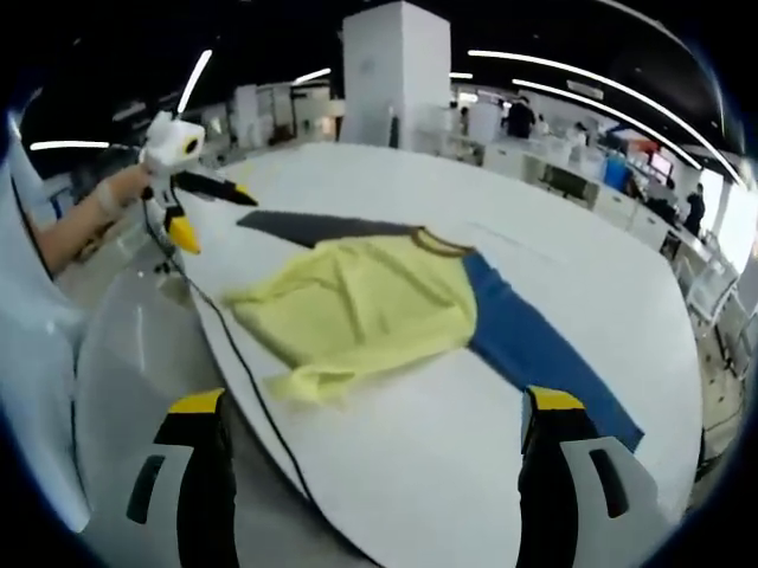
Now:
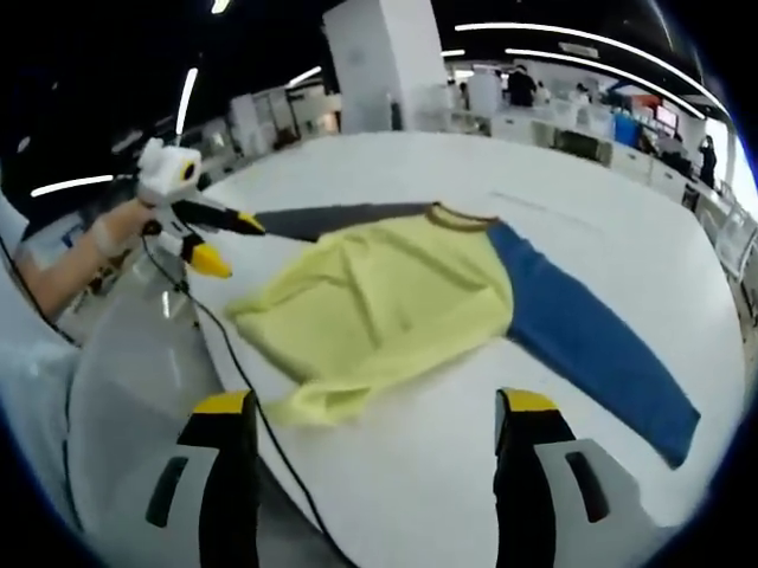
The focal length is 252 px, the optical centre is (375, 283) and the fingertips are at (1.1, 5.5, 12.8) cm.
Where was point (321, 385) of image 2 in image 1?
[315, 366]
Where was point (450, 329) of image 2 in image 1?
[422, 336]
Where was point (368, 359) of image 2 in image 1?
[353, 351]
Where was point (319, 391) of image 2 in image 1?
[313, 370]
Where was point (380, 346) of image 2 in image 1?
[363, 343]
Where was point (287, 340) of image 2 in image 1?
[282, 329]
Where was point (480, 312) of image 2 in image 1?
[447, 325]
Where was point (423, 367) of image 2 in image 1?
[398, 363]
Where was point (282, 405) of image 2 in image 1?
[280, 379]
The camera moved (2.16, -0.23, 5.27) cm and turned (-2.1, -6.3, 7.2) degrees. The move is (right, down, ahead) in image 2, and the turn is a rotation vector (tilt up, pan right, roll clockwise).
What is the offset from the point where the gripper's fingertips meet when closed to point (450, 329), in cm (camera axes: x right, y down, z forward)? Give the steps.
In image 1: (422, 336)
Lens distortion: small
Corrected for the turn = (422, 336) rotated by (2.1, 6.3, -7.2) degrees = (457, 320)
Shift in y = 320 - 329 = -9 px, too small to triangulate
Depth by eye ≈ 23.1 cm
Right of the camera ≈ 7.2 cm
Down from the camera ≈ 4.4 cm
Offset = (right, down, depth) - fingertips = (7.2, 4.4, 23.1) - (1.1, 5.5, 12.8) = (6.1, -1.1, 10.3) cm
Is that point where the fingertips would close? no
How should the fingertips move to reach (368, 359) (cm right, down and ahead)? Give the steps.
In image 1: (353, 351)
Lens distortion: small
Corrected for the turn = (353, 351) rotated by (2.1, 6.3, -7.2) degrees = (389, 342)
Shift in x = 389 - 368 = 21 px
Pixels from centre = 389 - 375 = 14 px
Depth = (focal length × move right - pixels from centre × move ahead) / shift = (252 × 2.16 - 14 × 5.27) / 21 = (544.32 - 73.78) / 21 = 470.54 / 21 = 22.4 cm
Right of the camera = (x - centre x) × depth / focal length = (368 - 375) × 22.4 / 252 = -0.6 cm
Down from the camera = (y - centre y) × depth / focal length = (359 - 283) × 22.4 / 252 = 6.8 cm
Offset = (right, down, depth) - fingertips = (-0.6, 6.8, 22.4) - (1.1, 5.5, 12.8) = (-1.7, 1.3, 9.6) cm
Is that point where the fingertips would close? no
